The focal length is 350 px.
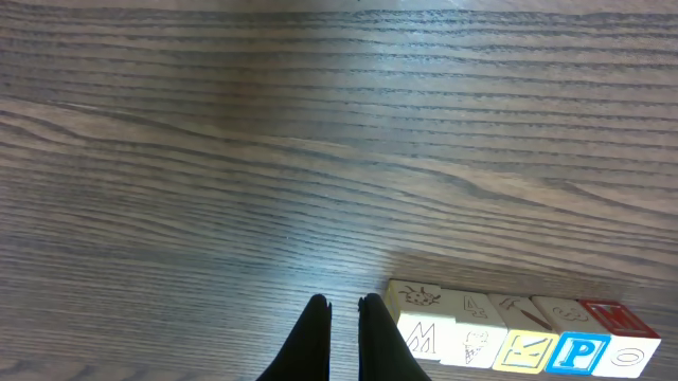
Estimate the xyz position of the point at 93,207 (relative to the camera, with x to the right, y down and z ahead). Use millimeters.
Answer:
(-126, 8, 175)

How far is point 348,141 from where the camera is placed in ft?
0.551

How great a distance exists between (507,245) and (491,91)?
8.8 cm

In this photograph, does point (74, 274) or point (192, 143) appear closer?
point (192, 143)

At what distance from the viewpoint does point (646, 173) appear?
0.598 ft

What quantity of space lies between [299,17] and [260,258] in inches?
4.85

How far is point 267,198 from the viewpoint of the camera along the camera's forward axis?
17.7cm

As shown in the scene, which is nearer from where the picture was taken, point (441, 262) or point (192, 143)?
point (192, 143)

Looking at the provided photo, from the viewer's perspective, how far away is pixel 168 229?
0.181 meters

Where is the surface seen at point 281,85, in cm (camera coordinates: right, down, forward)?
(-2.7, -4.8, 15.6)

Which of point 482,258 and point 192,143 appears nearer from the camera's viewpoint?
point 192,143

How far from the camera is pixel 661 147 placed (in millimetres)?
177

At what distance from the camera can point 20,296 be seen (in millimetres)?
193

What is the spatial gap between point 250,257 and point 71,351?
133mm

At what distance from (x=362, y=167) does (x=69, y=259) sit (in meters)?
0.167

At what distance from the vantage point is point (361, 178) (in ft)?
0.576

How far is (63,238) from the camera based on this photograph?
0.180 meters

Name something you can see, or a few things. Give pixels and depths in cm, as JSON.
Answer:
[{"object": "cream ice-cream cube", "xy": [469, 344], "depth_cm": 18.2}]
